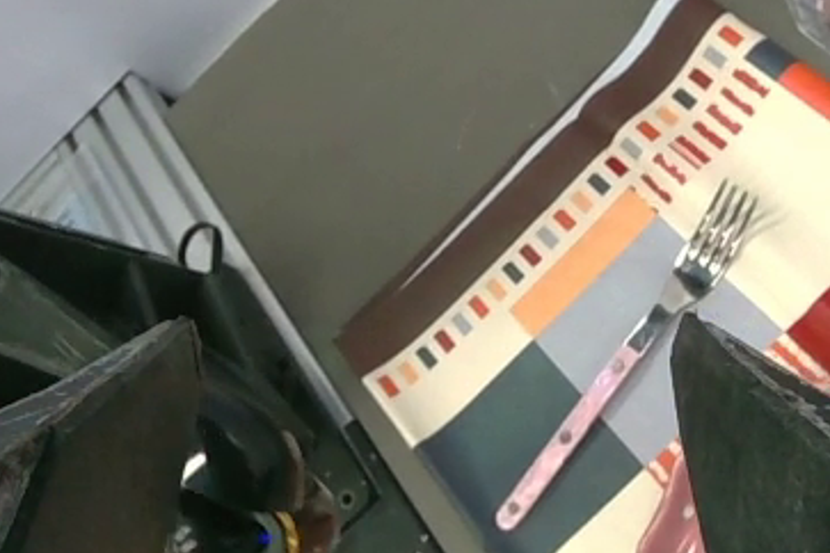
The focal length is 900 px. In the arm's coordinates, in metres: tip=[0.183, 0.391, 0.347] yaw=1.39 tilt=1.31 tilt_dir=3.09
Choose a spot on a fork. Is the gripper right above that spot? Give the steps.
Fork: at (712, 250)
Spot straight below the gripper: (728, 511)
Gap right in the picture ≈ 0.006 m
Gap up in the picture ≈ 0.130 m
Picture right, in the arm's axes = (cos(yaw), sin(yaw)) = (cos(1.39), sin(1.39)) = (0.180, 0.984)
Picture up, in the arm's axes = (-sin(yaw), cos(yaw)) = (-0.984, 0.180)
Move = gap right * picture right + gap up * picture up = 0.006 * (0.180, 0.984) + 0.130 * (-0.984, 0.180) = (-0.127, 0.029) m
New position = tip + move = (0.183, 0.391) + (-0.127, 0.029) = (0.056, 0.420) m
Distance to move = sqrt((-0.127)^2 + 0.029^2) = 0.130 m
Lined up (within 0.02 m)? 0.130 >= 0.02, so no
